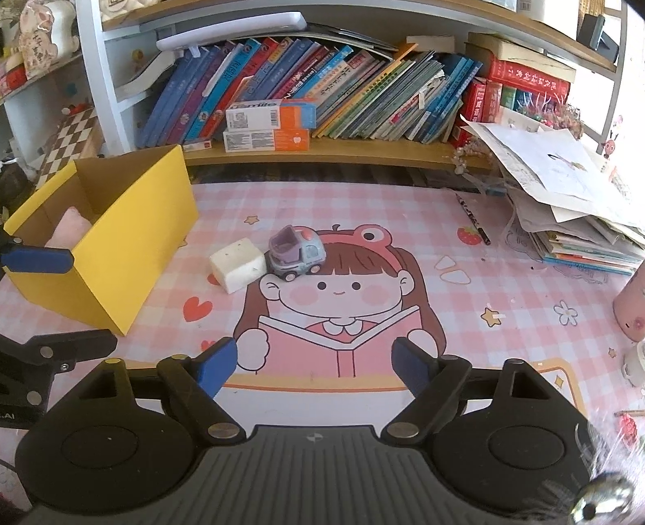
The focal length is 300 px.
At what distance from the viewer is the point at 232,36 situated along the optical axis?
0.382 m

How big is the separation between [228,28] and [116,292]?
35.7 cm

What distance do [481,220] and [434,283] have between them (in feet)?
0.552

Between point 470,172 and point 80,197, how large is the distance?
66.9cm

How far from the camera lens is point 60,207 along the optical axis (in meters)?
0.347

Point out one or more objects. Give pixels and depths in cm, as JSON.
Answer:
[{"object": "pink plush", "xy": [71, 227], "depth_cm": 29.7}, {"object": "bookshelf", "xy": [323, 148], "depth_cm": 49.0}, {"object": "yellow cardboard box", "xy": [131, 238], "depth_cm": 27.4}, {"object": "small purple-grey toy car", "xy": [296, 255], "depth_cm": 31.6}, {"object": "pen", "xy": [473, 218], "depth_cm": 41.5}, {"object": "cream sponge block", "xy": [238, 264], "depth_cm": 31.0}]

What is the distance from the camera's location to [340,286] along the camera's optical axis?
32.7cm

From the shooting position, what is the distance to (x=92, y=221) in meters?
0.422

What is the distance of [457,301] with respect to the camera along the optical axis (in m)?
0.311

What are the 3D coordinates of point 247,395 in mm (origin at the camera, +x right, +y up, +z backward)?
(-63, -113, -238)

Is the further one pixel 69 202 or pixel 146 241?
pixel 69 202

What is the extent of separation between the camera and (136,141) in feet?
1.677

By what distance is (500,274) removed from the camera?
341 mm

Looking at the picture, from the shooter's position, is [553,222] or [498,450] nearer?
[498,450]

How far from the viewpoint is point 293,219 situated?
413 millimetres

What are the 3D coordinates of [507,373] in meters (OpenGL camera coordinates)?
(0.057, -0.034, -0.077)

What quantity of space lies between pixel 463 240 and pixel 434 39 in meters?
0.390

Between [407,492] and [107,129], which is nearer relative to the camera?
[407,492]
